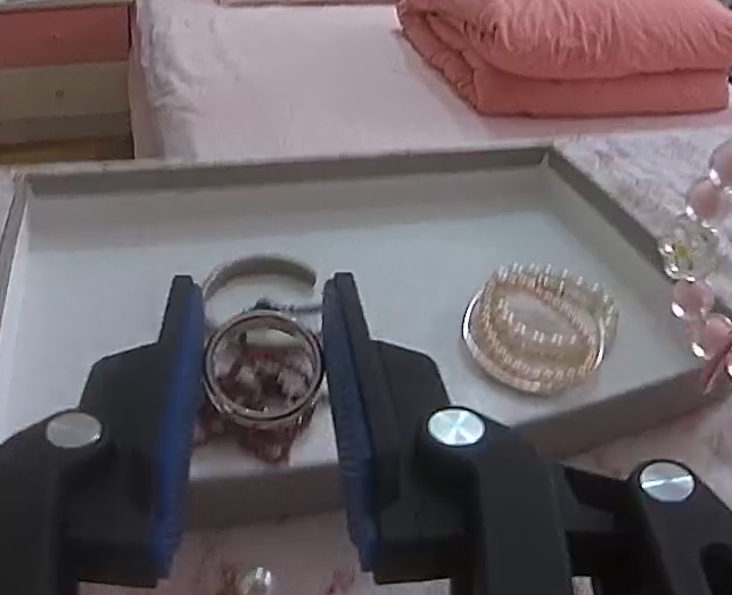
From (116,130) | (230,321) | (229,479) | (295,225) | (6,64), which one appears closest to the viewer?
(229,479)

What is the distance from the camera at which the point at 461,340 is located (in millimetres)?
328

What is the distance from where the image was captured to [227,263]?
338mm

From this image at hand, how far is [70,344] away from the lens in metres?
0.292

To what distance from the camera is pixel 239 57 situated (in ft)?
4.610

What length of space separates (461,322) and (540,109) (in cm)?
106.3

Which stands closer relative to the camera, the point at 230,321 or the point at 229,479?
the point at 229,479

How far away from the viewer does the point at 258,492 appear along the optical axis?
0.224 metres

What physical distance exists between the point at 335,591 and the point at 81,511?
17.2 centimetres

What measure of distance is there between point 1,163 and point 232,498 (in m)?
1.876

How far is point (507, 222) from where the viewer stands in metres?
0.414

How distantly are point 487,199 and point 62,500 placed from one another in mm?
384

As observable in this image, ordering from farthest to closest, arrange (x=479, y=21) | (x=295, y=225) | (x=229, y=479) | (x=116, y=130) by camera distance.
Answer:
(x=116, y=130), (x=479, y=21), (x=295, y=225), (x=229, y=479)

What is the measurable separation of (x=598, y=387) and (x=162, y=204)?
9.59 inches

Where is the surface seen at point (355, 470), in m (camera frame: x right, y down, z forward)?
(-0.001, 0.022, 0.085)

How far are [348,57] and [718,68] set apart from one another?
0.835 m

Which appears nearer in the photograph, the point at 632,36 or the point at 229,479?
the point at 229,479

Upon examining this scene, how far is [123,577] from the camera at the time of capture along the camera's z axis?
0.226ft

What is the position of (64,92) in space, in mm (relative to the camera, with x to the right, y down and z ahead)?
(-861, -565, 1804)

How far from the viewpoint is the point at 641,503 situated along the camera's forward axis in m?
0.074

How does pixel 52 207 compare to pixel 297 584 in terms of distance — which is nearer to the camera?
pixel 297 584

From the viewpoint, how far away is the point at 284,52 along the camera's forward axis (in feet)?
4.717

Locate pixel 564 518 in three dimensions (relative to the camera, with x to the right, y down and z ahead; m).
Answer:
(0.023, 0.027, 0.078)
